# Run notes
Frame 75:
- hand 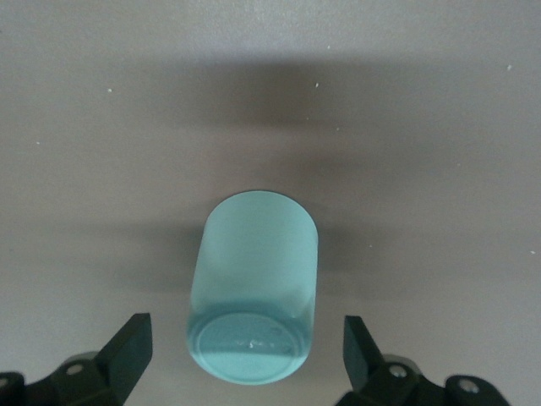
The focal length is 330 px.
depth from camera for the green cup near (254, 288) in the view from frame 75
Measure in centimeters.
13.3 cm
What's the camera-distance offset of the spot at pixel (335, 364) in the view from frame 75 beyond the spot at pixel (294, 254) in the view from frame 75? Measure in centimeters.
9.7 cm
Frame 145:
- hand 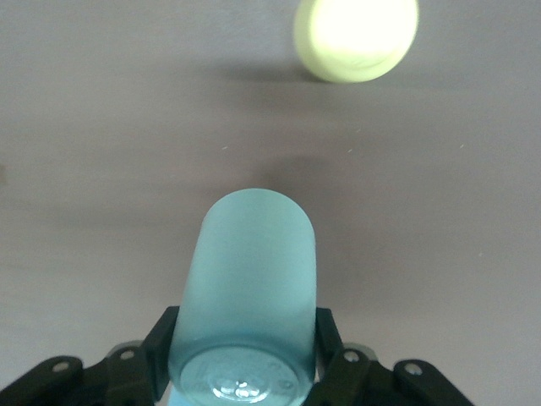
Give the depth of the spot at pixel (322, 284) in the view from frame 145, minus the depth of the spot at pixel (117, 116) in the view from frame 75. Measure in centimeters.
16.5 cm
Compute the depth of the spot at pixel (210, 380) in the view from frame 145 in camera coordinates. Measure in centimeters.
11.8 cm
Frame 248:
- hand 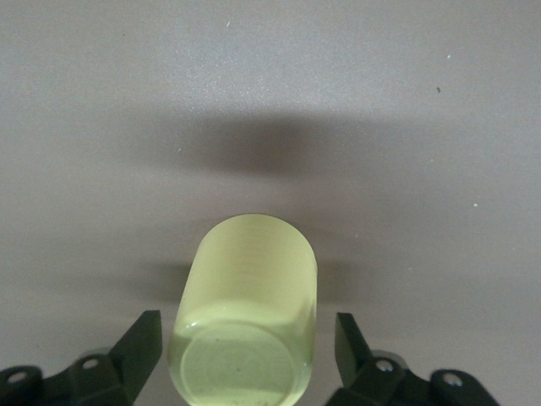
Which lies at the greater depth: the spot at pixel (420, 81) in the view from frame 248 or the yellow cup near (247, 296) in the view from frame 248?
The spot at pixel (420, 81) in the view from frame 248
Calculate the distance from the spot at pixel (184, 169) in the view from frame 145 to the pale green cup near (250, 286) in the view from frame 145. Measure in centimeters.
19.8 cm
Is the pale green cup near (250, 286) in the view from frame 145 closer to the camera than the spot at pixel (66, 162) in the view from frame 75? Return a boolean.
True
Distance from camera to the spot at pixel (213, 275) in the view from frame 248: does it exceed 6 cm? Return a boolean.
True
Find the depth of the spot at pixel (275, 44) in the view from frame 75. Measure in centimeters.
16.0 cm
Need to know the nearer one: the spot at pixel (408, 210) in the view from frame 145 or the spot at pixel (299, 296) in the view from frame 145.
The spot at pixel (299, 296) in the view from frame 145
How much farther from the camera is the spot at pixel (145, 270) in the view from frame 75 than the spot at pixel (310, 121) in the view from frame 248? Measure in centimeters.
5.1 cm
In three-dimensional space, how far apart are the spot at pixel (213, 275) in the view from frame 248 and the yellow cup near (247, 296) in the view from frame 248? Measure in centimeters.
2.0 cm
